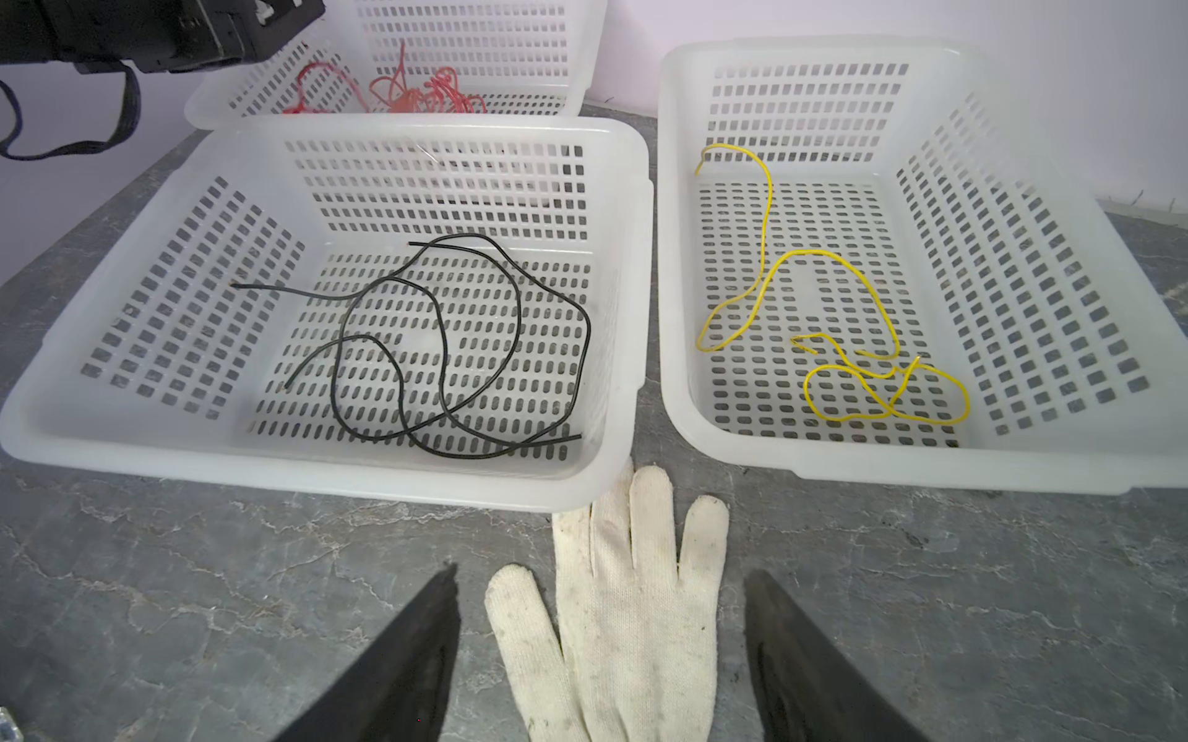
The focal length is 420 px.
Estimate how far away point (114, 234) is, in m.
0.444
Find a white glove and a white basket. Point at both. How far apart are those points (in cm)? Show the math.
White glove: pixel (624, 684), depth ~ 23.5 cm
White basket: pixel (299, 202), depth ~ 37.1 cm
Gap across the image ~ 41.3 cm
Depth gap = 37.1 - 23.5 = 13.6 cm
Straight-line distance = sqrt(gap across the image**2 + depth gap**2) = sqrt(41.3**2 + 13.6**2) = 43.5 cm
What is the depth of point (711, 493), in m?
0.289
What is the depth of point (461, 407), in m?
0.318
